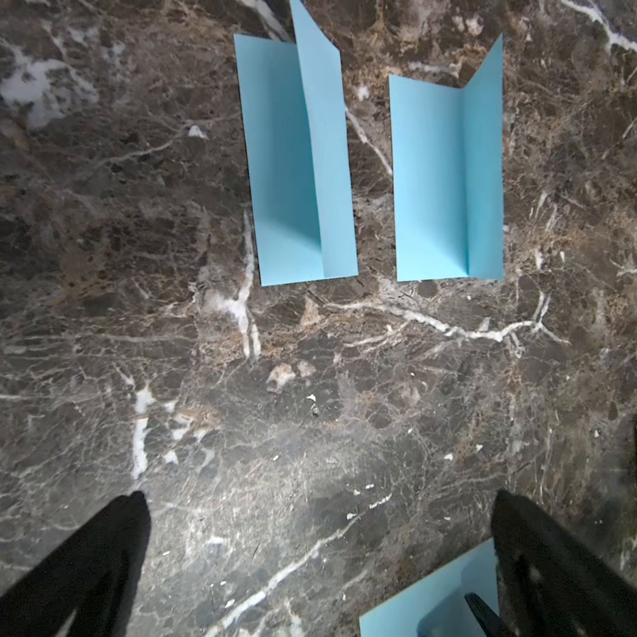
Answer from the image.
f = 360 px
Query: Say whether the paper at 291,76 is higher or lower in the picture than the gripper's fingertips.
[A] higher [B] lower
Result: A
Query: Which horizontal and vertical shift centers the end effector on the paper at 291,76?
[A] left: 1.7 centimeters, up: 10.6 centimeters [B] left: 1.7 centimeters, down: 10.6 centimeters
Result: A
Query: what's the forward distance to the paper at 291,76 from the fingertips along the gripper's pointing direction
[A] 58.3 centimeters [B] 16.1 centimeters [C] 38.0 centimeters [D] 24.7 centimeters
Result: B
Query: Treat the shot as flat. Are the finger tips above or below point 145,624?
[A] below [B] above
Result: B
